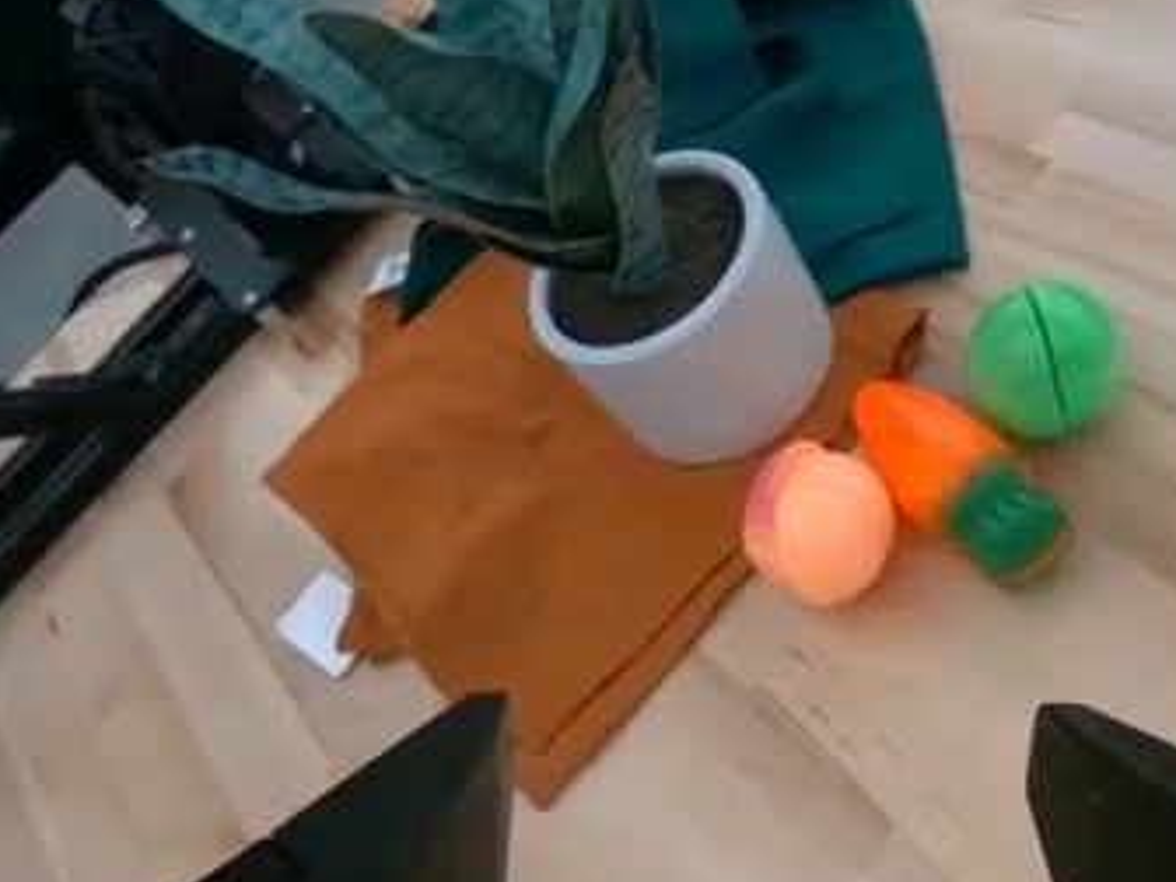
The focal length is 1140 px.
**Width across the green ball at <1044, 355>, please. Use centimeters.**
The green ball at <1044, 355>: about 4.7 cm.

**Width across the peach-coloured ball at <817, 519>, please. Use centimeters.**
The peach-coloured ball at <817, 519>: about 5.0 cm.

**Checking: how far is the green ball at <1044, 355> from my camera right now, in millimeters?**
The camera is 353 mm from the green ball at <1044, 355>.

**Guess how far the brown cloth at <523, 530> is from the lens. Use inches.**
The camera is 18.3 in from the brown cloth at <523, 530>.

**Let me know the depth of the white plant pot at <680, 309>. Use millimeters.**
The depth is 396 mm.

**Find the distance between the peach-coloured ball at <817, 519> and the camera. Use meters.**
Approximately 0.363 m.

